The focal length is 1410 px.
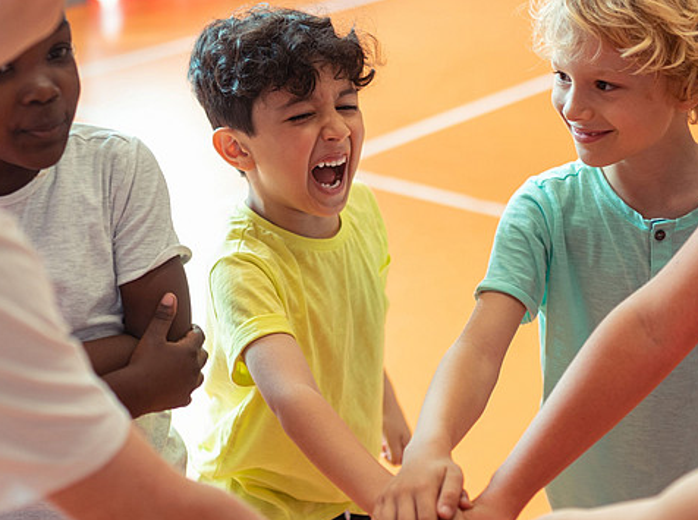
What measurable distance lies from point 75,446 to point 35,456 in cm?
4

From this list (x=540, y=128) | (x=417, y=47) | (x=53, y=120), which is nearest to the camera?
(x=53, y=120)

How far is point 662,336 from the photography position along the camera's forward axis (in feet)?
6.37

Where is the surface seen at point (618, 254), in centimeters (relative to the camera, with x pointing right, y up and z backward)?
(42, 1, -222)

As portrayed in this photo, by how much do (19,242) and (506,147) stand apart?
4.73 meters

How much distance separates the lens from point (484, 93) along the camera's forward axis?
21.7 feet

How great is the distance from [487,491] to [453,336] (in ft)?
6.80

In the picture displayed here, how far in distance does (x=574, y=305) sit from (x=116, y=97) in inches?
178

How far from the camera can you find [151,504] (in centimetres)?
140

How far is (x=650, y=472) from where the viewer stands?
223cm

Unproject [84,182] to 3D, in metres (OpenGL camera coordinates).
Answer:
(-0.38, 0.11, -2.04)

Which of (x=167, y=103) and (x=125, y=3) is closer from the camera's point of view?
(x=167, y=103)

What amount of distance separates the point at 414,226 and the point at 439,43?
8.80 feet

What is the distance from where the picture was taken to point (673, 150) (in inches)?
88.8

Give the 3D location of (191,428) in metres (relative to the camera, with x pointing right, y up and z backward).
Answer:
(-0.41, -0.44, -3.70)

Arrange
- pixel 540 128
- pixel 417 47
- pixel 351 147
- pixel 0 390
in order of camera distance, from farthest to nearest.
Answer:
pixel 417 47 → pixel 540 128 → pixel 351 147 → pixel 0 390

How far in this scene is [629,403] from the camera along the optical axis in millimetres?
1986

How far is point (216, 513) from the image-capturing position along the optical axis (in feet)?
4.89

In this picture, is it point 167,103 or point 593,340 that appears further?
point 167,103

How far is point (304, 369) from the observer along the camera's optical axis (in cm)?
209

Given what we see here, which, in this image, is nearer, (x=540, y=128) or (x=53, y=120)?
(x=53, y=120)

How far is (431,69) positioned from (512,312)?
4933 millimetres

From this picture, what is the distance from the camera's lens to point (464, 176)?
5497 millimetres
